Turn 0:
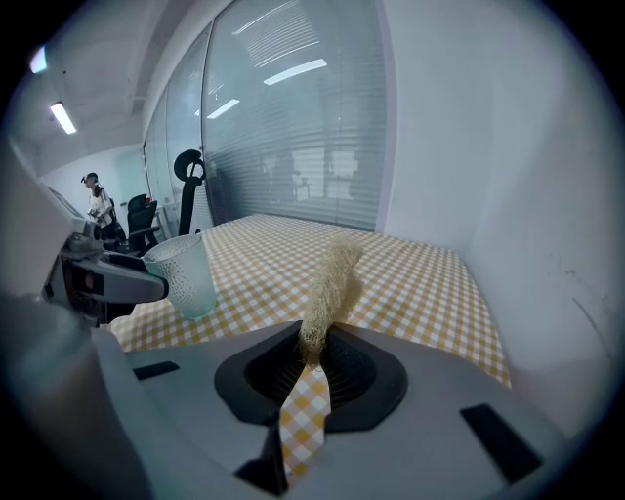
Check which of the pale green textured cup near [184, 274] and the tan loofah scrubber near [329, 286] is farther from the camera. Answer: pale green textured cup
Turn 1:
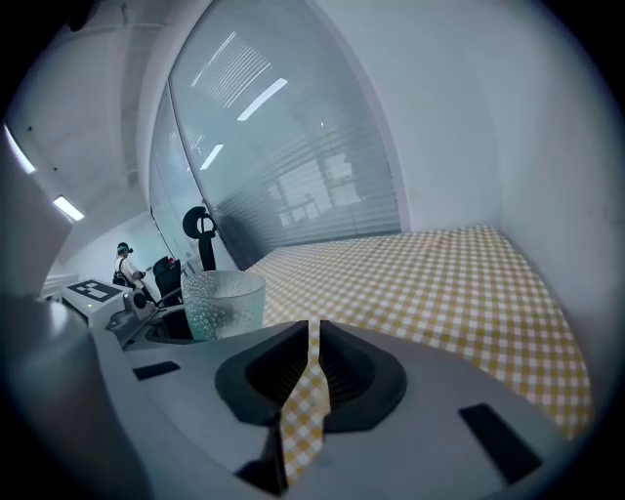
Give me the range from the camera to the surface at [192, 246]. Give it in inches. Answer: 57.9
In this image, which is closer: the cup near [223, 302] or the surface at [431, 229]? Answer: cup near [223, 302]
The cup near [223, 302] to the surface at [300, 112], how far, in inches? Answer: 20.8
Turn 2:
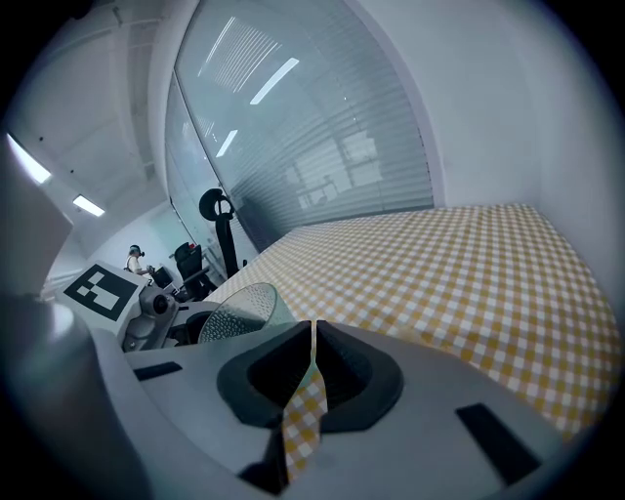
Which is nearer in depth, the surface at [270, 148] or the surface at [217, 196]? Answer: surface at [270, 148]
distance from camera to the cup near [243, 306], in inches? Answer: 5.4
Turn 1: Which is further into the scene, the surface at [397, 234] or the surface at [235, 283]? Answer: surface at [397, 234]
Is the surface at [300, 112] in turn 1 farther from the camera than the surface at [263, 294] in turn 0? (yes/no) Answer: yes
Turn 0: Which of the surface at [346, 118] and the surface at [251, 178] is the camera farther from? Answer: surface at [251, 178]
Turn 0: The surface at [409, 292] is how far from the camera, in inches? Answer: 8.1
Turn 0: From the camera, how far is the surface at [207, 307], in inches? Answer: 6.8
